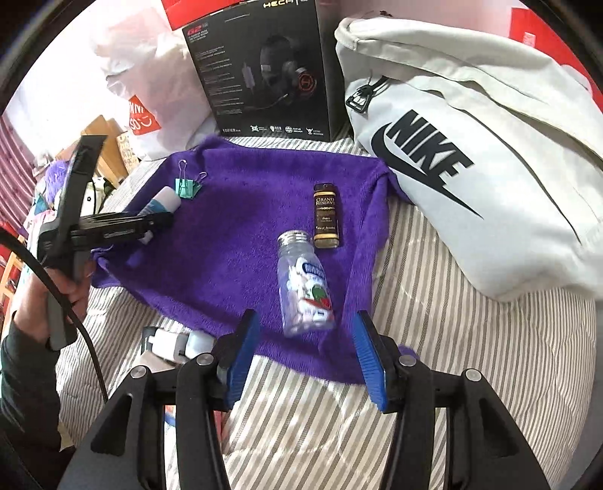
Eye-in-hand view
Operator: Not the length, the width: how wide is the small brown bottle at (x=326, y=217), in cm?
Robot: Around 2.3 cm across.
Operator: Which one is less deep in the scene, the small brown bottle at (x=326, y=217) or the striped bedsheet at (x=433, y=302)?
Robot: Looks like the striped bedsheet.
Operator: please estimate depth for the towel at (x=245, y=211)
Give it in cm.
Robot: Approximately 25.4 cm.
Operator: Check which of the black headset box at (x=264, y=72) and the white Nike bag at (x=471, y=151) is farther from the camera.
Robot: The black headset box lies farther out.
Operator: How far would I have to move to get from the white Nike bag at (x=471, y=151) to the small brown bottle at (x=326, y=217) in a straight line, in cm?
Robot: Estimated: 14.5 cm.
